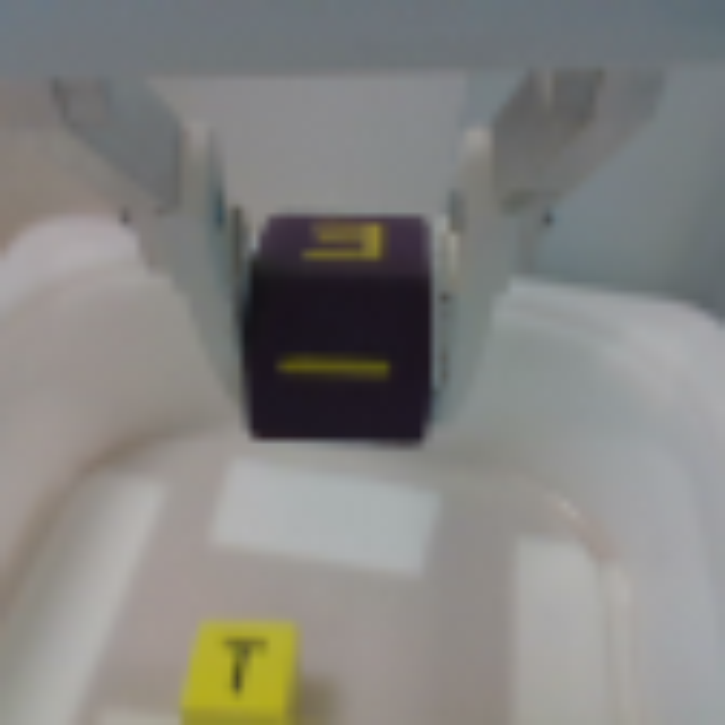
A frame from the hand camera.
**Question:** Which one is farther, camera-wise: the white tub floor at [522, 522] or the yellow cube at [245, 668]?
**Answer:** I'd go with the white tub floor.

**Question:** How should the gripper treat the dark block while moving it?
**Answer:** It should keep a firm, even grip on the block's opposite sides until the block is ready to be released.

**Question:** Find the distance between pixel [125, 617] and the camera. In centimetres, please.
**Answer:** 35.7 centimetres.

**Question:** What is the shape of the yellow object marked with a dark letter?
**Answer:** A cube

**Question:** Tell me the distance from the viewpoint to pixel [358, 133]. In centimetres, please.
**Answer:** 42.7 centimetres or so.

**Question:** Which of pixel [703, 668] or pixel [444, 479] is the shorter distance from the camera?
**Answer:** Going with pixel [703, 668].

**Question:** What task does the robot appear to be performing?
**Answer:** Picking or placing lettered blocks

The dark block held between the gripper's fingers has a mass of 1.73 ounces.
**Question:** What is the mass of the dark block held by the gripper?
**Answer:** 1.73 ounces

